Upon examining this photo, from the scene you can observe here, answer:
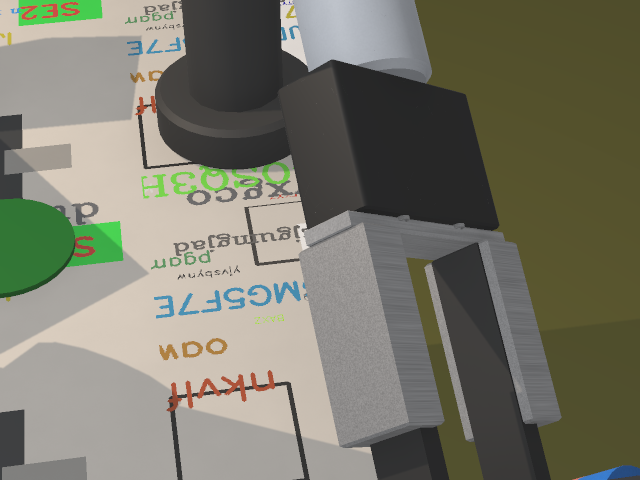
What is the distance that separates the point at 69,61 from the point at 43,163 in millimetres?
126

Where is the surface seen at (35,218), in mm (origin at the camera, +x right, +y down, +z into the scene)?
(-191, -14, 957)

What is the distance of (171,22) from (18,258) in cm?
29.5

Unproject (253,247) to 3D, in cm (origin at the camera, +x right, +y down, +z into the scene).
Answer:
(-4.4, 0.5, 93.9)

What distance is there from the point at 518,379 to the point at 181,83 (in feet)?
1.78

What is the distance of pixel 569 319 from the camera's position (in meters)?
1.77

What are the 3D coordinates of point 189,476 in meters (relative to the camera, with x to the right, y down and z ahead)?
(-0.073, 0.132, 0.796)

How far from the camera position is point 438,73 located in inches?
85.33

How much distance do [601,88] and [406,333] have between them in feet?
5.62

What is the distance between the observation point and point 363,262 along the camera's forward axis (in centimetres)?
48.9

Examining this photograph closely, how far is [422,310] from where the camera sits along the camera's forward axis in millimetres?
1784

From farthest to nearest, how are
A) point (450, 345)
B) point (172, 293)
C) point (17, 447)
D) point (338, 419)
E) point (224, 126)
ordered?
1. point (224, 126)
2. point (172, 293)
3. point (17, 447)
4. point (450, 345)
5. point (338, 419)

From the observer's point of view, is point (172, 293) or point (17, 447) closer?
point (17, 447)

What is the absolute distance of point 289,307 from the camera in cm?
89.7

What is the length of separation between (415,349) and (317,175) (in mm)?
74

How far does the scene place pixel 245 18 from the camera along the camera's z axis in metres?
0.94

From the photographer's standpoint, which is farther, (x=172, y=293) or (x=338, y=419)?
(x=172, y=293)

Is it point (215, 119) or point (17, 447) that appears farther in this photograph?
point (215, 119)

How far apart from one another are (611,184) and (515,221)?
6.29 inches

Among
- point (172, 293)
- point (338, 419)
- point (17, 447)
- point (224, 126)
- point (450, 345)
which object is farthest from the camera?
point (224, 126)

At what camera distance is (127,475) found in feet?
2.62

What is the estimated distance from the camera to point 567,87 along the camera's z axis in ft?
7.01

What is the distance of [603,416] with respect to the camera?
5.413 feet
